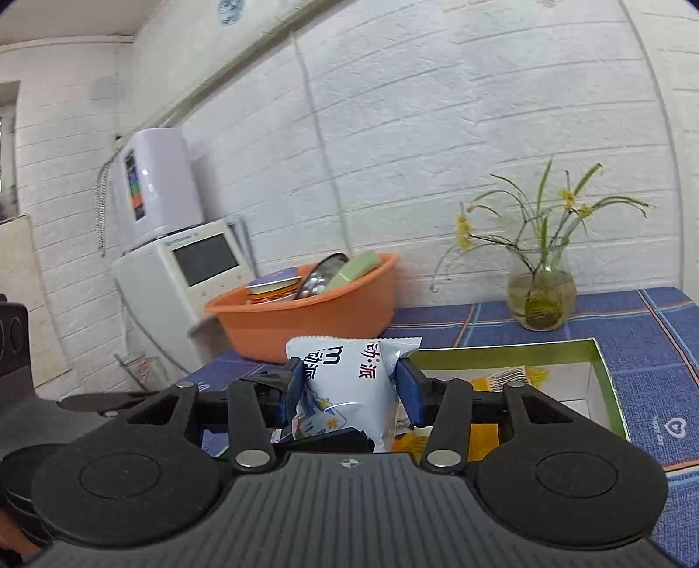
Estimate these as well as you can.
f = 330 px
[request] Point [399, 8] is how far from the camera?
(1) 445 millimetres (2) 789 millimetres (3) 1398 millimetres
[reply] (1)
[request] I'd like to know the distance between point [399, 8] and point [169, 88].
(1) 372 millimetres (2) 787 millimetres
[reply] (2)
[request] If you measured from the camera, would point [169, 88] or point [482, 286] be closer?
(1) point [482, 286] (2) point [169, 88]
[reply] (1)
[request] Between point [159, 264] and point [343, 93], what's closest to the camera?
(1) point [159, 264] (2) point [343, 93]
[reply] (2)
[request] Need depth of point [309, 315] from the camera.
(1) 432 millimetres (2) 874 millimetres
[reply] (1)
